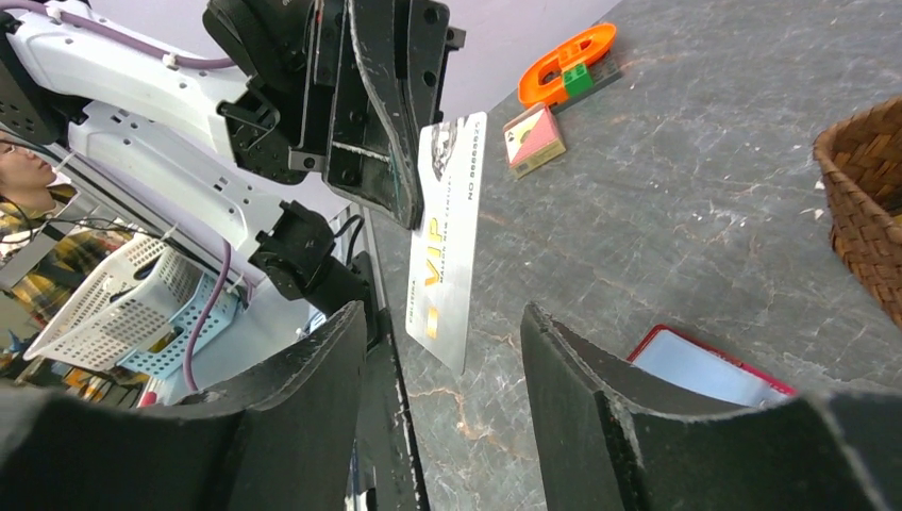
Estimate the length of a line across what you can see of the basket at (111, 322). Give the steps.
Actual span ≈ 26.3 cm
Edges: (76, 366), (175, 250)
Span in pixels = √((175 − 76)² + (366 − 250)²) = 153 px
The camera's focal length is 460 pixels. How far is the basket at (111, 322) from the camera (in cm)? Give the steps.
Depth = focal length × actual span ÷ span in pixels = 460 × 26.3 ÷ 153 = 79.1 cm
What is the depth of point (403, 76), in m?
0.22
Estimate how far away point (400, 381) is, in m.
0.44
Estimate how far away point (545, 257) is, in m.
0.43
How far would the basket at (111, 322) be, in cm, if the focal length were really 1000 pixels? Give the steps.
Depth = focal length × actual span ÷ span in pixels = 1000 × 26.3 ÷ 153 = 171.9 cm
